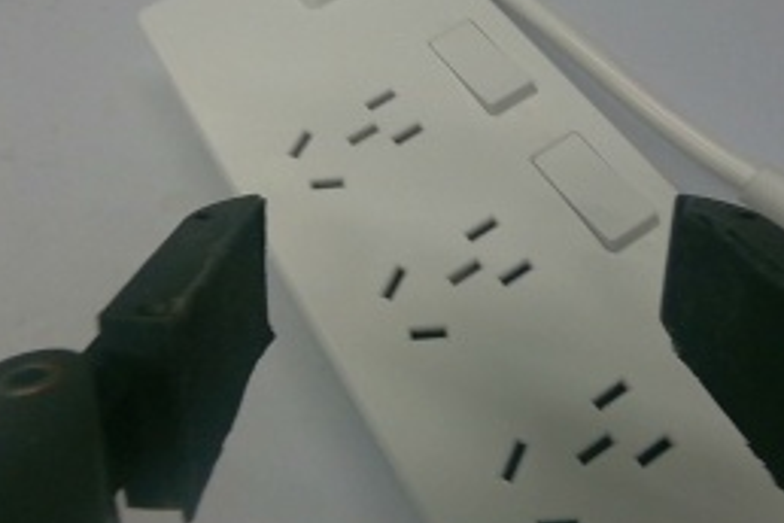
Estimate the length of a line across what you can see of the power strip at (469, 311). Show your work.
True span ≈ 8.6 cm
Edge pixels: (349, 387), (671, 185)
Span in pixels = √((671 − 349)² + (387 − 185)²) = 380 px
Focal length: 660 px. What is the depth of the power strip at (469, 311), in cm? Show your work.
Depth = focal length × true span ÷ span in pixels = 660 × 8.6 ÷ 380 = 14.9 cm
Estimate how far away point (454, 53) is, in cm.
17.5
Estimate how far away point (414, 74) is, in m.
0.174
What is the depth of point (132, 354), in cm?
6.8
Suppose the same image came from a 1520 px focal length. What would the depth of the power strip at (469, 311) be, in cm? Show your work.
Depth = focal length × true span ÷ span in pixels = 1520 × 8.6 ÷ 380 = 34.4 cm
